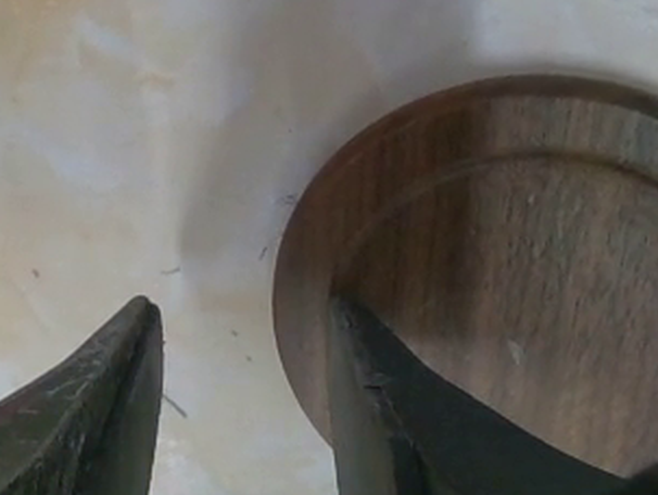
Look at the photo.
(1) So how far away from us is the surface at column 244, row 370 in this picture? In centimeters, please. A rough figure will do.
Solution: 17 centimeters
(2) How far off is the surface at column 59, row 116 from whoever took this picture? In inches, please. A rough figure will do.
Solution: 6 inches
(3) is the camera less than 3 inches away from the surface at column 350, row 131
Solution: No
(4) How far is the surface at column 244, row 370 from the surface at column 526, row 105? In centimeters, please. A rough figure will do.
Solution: 8 centimeters
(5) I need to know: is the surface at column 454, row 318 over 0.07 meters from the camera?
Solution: Yes
